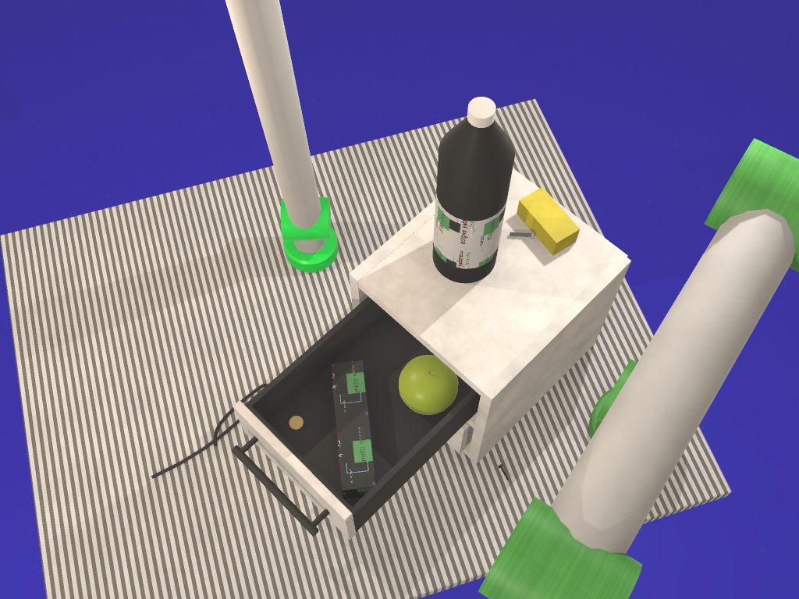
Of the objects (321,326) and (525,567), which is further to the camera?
(321,326)

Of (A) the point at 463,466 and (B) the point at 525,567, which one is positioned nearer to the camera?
(B) the point at 525,567

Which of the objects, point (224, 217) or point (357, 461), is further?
point (224, 217)

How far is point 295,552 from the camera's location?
1.32 meters

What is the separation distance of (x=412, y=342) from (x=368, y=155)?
47.7 centimetres

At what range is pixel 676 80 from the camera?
263.0cm

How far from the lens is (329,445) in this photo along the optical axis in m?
1.24

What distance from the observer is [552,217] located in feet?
4.03

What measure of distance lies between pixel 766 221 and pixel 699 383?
0.601ft

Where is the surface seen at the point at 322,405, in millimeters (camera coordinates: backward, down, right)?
(-1267, 150, -108)

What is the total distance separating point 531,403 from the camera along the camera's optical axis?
4.571 ft

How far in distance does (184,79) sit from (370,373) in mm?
1653

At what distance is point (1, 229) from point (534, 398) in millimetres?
1657

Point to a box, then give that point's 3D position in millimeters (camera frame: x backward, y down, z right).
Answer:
(353, 429), at (-1209, 175, -62)

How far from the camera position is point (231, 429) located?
55.20 inches

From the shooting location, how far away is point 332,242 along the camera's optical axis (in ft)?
5.00

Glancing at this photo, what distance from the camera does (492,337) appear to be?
118.1cm

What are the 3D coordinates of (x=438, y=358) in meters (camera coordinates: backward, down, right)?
(-1.231, 0.081, 0.053)
